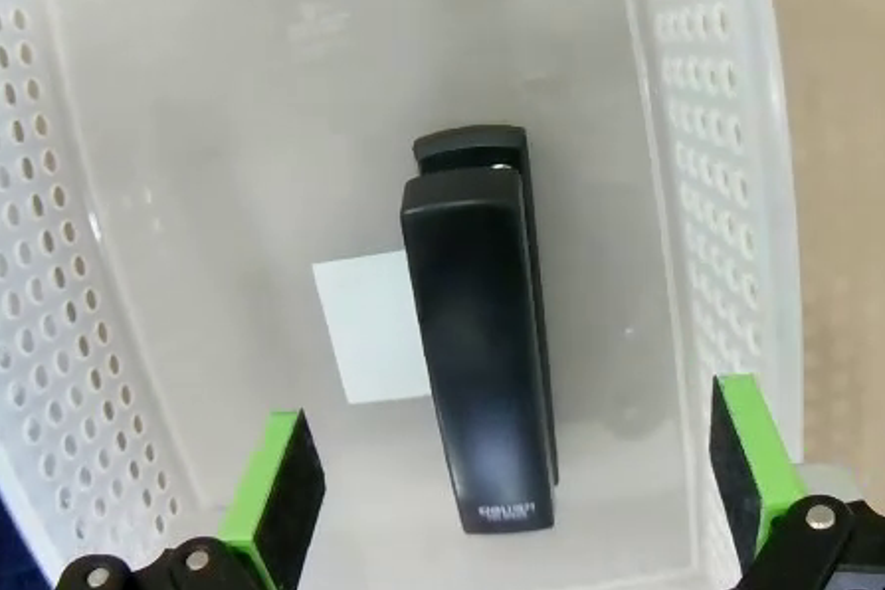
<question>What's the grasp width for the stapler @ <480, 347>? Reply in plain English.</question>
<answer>Approximately 31 millimeters.</answer>
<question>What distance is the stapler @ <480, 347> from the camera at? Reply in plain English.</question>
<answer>Maybe 179 millimeters.</answer>
